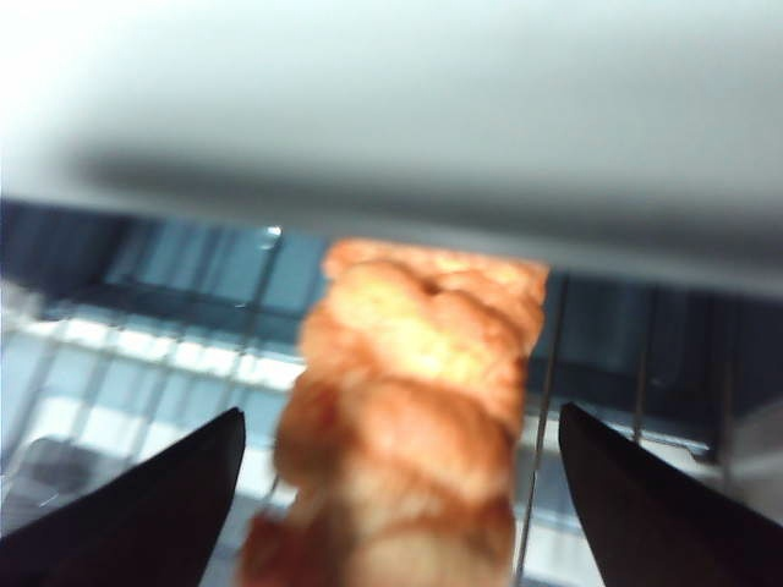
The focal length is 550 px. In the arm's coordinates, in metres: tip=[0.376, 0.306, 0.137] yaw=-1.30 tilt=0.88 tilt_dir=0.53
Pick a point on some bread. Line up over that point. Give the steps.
Bread: at (410, 417)
Spot straight below the gripper: (405, 424)
Offset right in the picture ≈ 0.006 m
Offset up in the picture ≈ -0.004 m
Picture right, in the arm's axes = (cos(yaw), sin(yaw)) = (cos(-1.30), sin(-1.30)) = (0.267, -0.964)
Picture up, in the arm's axes = (-sin(yaw), cos(yaw)) = (0.964, 0.267)
Move = offset right * picture right + offset up * picture up = 0.006 * (0.267, -0.964) + (-0.004) * (0.964, 0.267) = (-0.002, -0.007) m
Goal = tip + move = (0.376, 0.306) + (-0.002, -0.007) = (0.374, 0.299) m
Length of the move = sqrt((-0.002)^2 + (-0.007)^2) = 0.007 m
Lined up already (within 0.02 m)? 0.007 < 0.02, so yes
